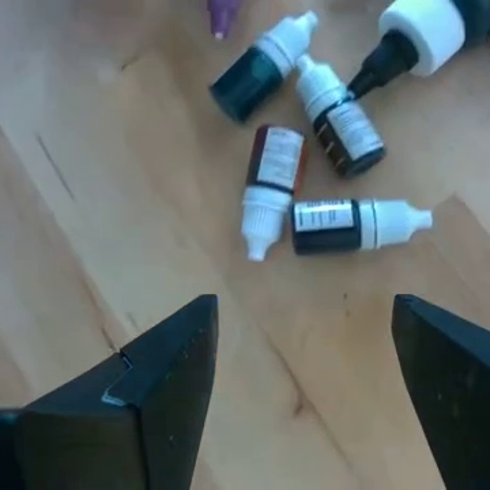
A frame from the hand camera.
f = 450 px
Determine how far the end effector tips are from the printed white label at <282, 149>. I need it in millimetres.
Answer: Distance is 70 millimetres.
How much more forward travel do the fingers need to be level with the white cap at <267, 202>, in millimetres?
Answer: I'd say 54 millimetres.
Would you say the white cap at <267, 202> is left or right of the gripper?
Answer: It's left for the white cap at <267, 202>.
